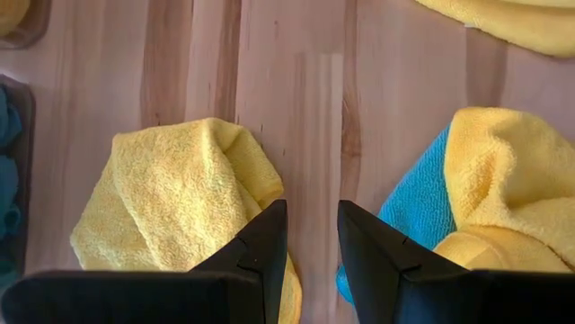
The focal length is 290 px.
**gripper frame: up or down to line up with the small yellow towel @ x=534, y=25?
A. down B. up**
B.

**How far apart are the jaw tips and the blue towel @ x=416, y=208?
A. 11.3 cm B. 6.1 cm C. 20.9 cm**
A.

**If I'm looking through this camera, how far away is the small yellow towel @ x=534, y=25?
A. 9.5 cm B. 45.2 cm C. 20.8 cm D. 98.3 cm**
C.

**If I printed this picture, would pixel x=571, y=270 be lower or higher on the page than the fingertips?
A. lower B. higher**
A.

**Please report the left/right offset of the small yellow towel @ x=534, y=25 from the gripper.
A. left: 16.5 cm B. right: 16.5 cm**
B.

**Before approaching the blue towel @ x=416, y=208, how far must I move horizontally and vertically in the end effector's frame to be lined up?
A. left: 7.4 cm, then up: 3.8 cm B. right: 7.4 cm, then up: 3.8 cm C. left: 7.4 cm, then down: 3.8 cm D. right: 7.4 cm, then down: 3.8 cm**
D.

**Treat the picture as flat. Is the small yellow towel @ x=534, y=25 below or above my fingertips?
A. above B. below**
A.

